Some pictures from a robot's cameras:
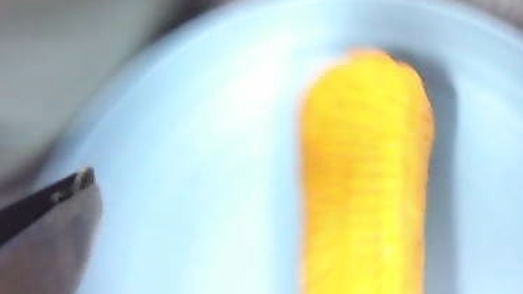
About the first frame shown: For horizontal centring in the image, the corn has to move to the left.
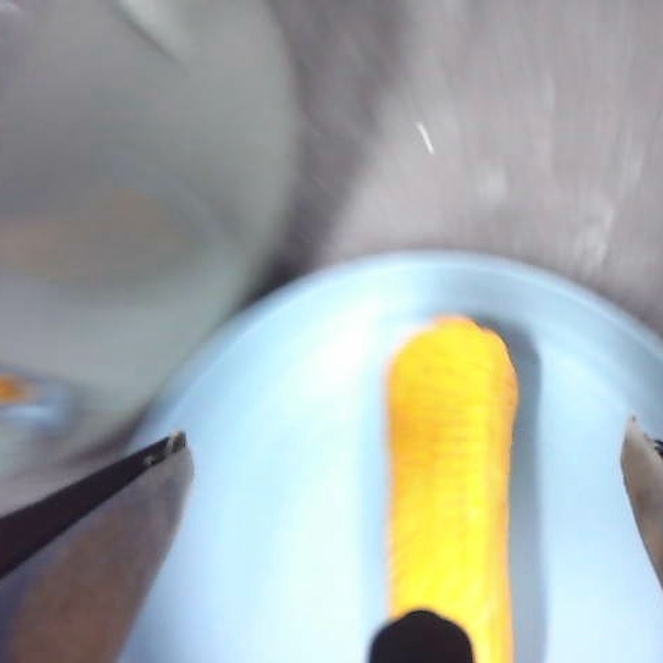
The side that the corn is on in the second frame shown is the right.
